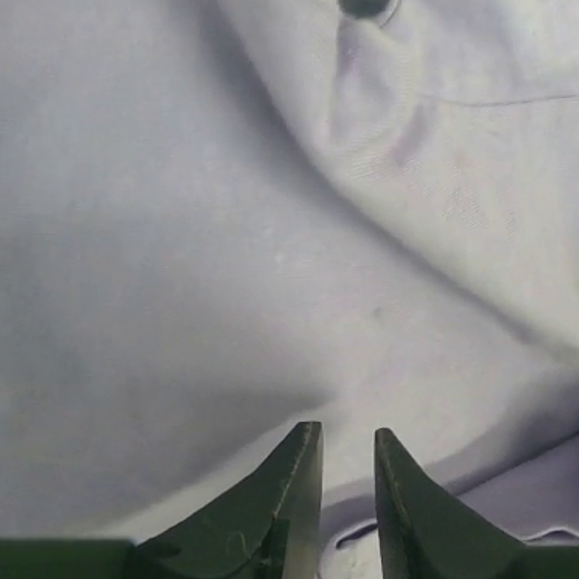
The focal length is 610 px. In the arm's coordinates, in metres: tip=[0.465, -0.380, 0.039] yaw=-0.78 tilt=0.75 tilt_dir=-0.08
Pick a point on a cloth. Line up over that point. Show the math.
Cloth: at (491, 223)
Where the gripper would land: (309, 413)
Gap right in the image ~ 0.053 m
Gap up in the image ~ 0.046 m
Image right, in the arm's axes = (cos(yaw), sin(yaw)) = (cos(-0.78), sin(-0.78)) = (0.711, -0.703)
Image up, in the arm's axes = (-sin(yaw), cos(yaw)) = (0.703, 0.711)
Move = gap right * image right + gap up * image up = 0.053 * (0.711, -0.703) + 0.046 * (0.703, 0.711) = (0.070, -0.005) m
Target = tip + move = (0.465, -0.380) + (0.070, -0.005) = (0.535, -0.385) m
Distance to move = sqrt(0.070**2 + (-0.005)**2) = 0.070 m
Lined up before the move (within 0.02 m)? 0.070 >= 0.02, so no
